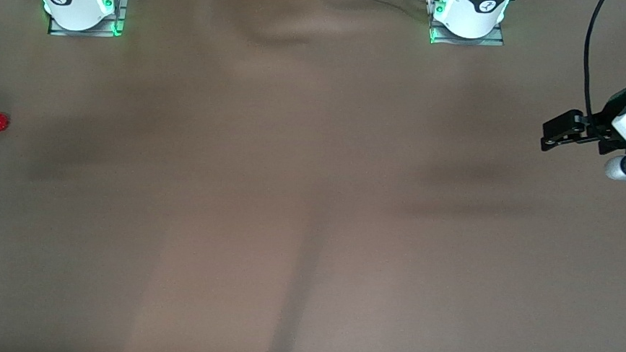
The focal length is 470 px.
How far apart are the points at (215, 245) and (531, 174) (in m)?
0.767
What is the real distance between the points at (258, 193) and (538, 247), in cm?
65.0
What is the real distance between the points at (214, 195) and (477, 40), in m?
0.801
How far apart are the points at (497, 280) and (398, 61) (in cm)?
59.2
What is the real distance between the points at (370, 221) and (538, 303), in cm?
40.3
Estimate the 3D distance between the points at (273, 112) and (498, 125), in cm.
55.8
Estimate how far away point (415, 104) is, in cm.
118.4
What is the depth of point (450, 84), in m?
1.200
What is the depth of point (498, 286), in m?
1.041
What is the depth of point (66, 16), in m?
1.217
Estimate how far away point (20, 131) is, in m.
1.166
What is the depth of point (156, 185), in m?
1.117
